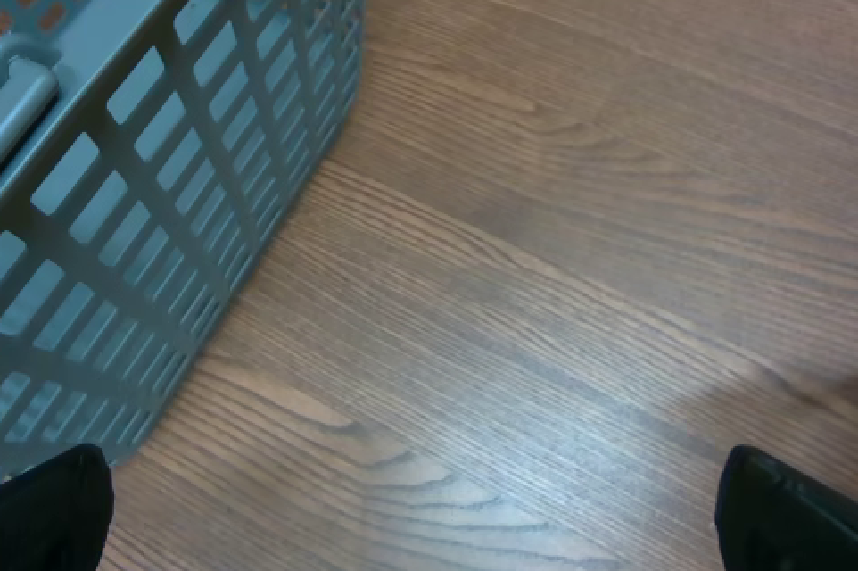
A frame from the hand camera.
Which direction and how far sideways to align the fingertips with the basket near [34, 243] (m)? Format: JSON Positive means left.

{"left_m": 0.109}

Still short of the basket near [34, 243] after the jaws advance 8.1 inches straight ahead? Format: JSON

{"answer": false}

